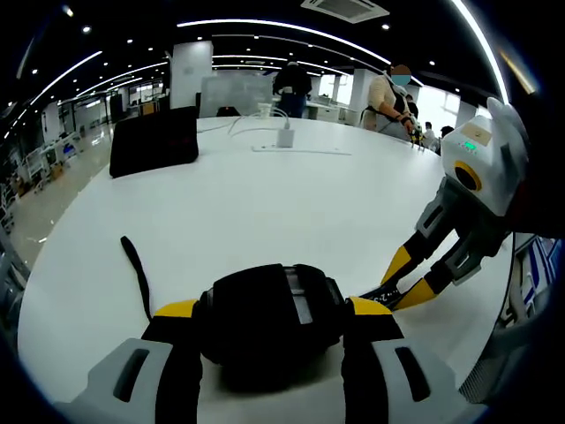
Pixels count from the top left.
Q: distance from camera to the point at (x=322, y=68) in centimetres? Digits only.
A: 501.2
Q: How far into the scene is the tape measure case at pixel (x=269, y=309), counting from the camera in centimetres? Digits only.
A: 7.6
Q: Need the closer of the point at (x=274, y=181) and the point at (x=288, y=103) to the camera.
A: point at (x=274, y=181)
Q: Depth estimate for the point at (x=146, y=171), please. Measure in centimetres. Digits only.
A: 34.0
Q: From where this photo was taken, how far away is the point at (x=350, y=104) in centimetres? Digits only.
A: 523.9
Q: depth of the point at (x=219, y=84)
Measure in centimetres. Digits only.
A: 90.3
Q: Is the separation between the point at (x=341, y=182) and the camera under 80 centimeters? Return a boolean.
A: true
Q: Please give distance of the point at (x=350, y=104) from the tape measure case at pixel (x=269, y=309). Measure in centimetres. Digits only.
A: 687.4
